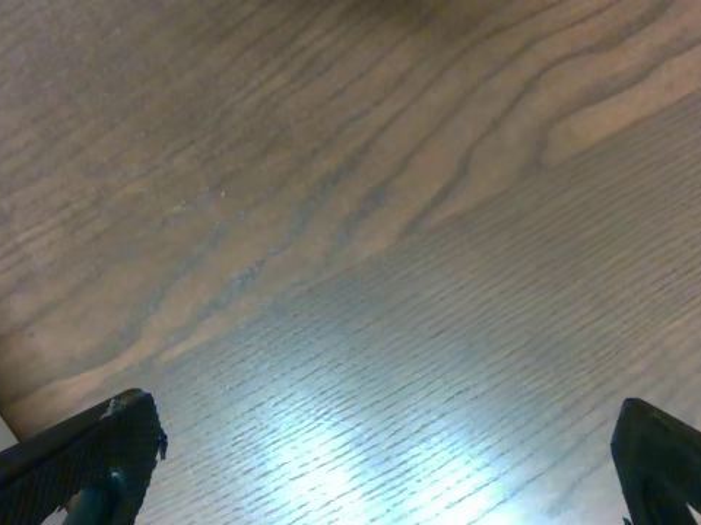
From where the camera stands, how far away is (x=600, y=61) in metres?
0.22

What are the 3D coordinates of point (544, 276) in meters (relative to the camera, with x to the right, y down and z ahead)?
(0.100, 0.007, 0.238)

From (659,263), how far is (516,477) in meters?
0.14

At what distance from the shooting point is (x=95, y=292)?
24.7cm

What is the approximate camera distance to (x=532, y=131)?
0.23m

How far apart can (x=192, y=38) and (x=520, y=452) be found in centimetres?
27.0

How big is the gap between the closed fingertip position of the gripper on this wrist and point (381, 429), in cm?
17.0

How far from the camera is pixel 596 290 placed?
23.9 cm

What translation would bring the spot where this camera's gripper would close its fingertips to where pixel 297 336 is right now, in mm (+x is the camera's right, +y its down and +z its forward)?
(-33, 4, 153)

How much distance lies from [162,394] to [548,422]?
0.678 ft

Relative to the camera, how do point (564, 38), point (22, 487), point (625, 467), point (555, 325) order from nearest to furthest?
point (22, 487) → point (625, 467) → point (564, 38) → point (555, 325)

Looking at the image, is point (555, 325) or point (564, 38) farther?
point (555, 325)

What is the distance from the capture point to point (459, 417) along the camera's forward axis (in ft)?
0.83

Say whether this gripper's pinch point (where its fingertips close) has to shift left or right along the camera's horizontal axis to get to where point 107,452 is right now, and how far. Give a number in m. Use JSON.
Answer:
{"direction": "left", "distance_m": 0.046}

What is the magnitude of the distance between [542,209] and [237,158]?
153mm

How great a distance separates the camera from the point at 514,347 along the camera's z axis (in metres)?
0.24

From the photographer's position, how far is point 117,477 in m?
0.09

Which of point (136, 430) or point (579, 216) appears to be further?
point (579, 216)

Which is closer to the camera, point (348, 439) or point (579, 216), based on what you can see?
point (579, 216)

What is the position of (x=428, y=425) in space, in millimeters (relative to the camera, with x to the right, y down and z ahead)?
(42, 88, 254)

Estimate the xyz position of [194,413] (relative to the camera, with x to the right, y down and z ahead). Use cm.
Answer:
(-8.2, 8.0, 25.6)

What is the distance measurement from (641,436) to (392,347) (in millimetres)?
169

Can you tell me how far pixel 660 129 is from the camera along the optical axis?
0.735 feet

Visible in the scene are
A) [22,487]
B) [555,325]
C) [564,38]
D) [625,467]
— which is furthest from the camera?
[555,325]

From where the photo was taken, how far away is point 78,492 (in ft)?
0.25

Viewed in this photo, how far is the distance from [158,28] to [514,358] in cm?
23.9

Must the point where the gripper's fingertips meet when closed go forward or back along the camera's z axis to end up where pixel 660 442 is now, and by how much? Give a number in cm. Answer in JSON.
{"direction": "back", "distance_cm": 2.0}
